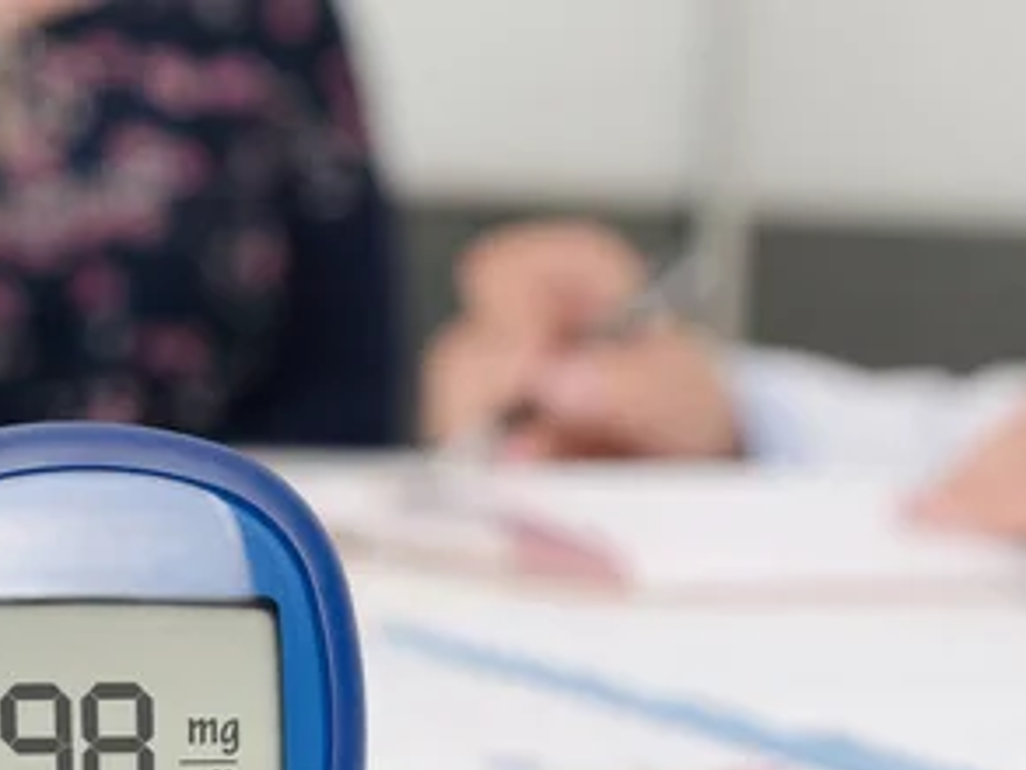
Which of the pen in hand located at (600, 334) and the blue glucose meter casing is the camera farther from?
pen in hand

